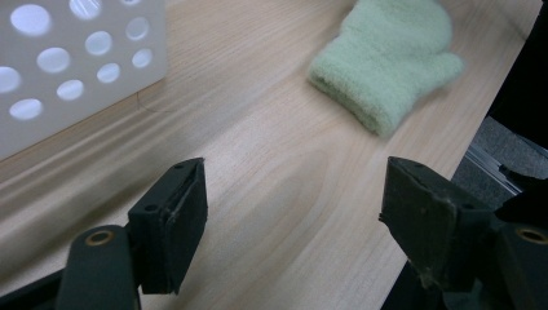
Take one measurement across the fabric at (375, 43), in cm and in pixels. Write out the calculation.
Physical span ≈ 6.9 cm
Edges: (345, 19), (432, 89)
Span in pixels = √((432 - 345)² + (89 - 19)²) = 112 px
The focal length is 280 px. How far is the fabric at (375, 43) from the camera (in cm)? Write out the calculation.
Distance = focal length · physical span / span in pixels = 280 · 6.9 / 112 = 17.2 cm
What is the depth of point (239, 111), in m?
0.146
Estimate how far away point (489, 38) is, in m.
0.252
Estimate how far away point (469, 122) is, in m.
0.190
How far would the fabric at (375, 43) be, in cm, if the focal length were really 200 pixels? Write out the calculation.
Distance = focal length · physical span / span in pixels = 200 · 6.9 / 112 = 12.3 cm
